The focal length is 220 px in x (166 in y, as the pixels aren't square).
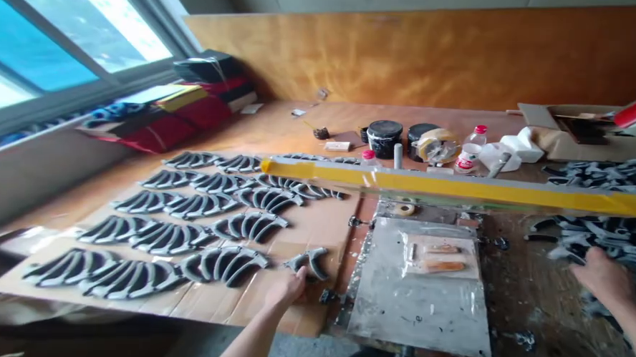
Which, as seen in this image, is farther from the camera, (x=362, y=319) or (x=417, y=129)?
(x=417, y=129)

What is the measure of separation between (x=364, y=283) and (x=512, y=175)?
66.1 centimetres

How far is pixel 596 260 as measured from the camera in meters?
0.274

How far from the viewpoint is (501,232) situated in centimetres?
47.9

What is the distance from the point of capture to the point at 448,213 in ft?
1.741

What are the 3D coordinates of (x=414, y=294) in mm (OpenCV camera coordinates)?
(183, 298, 390)

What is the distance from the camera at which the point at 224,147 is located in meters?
1.075

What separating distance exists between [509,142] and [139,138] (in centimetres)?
137.9

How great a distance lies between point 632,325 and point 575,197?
0.388 metres

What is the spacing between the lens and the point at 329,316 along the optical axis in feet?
1.538

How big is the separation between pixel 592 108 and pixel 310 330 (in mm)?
1167

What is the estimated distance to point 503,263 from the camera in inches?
16.58

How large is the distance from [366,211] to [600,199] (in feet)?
1.870

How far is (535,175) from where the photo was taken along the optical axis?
0.580 m

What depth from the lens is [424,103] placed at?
105.0cm

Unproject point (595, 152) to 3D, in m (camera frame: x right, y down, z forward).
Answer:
(0.805, -0.109, 0.469)

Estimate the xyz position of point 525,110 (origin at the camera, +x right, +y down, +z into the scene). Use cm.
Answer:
(67.6, -30.7, 59.4)

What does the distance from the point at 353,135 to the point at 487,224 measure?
2.338 ft

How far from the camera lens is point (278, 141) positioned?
1069 millimetres
